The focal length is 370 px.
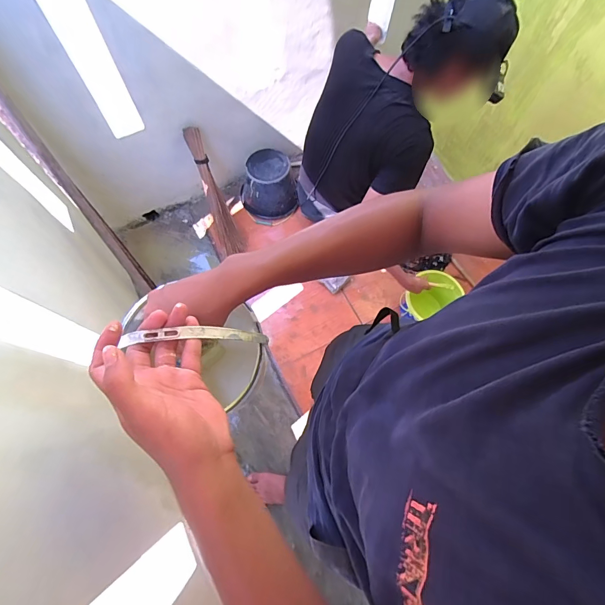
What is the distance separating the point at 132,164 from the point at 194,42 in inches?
19.09

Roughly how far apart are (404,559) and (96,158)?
145.2 centimetres

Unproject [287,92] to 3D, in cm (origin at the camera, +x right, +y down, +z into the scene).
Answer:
(-5.7, -82.3, 142.0)

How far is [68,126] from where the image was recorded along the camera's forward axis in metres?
1.11

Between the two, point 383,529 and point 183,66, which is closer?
point 383,529

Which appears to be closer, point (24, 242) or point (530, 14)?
point (24, 242)

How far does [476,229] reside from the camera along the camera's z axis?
0.35m

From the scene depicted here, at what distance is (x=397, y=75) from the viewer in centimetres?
93.5

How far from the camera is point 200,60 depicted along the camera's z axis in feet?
3.88

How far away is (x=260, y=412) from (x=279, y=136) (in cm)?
117.5

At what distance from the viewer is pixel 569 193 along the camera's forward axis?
0.24 meters

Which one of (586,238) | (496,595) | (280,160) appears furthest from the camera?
(280,160)

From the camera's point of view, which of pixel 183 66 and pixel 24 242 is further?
pixel 183 66

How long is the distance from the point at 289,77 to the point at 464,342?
1413 mm

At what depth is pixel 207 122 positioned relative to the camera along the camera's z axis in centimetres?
131.5

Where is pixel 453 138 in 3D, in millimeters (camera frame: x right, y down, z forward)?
(667, -726, 1619)

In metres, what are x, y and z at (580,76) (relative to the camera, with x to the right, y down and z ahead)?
(0.816, -0.663, 1.076)

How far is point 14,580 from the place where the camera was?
1.426 feet

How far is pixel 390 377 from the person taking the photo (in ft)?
1.10

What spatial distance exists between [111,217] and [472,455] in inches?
65.32

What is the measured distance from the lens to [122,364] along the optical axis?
0.873 feet

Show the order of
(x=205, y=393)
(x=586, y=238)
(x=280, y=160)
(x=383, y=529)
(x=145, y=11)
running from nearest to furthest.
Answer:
(x=586, y=238)
(x=383, y=529)
(x=205, y=393)
(x=145, y=11)
(x=280, y=160)

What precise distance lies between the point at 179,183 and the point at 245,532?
1.53 meters
